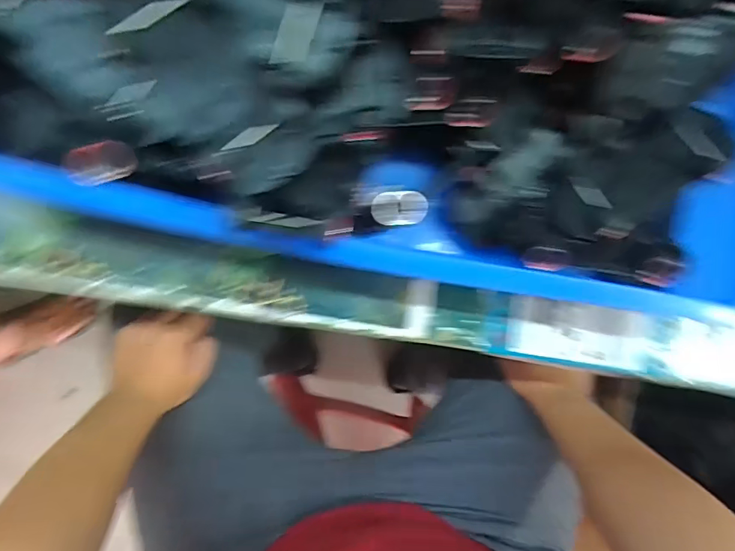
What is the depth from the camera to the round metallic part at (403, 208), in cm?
29.4
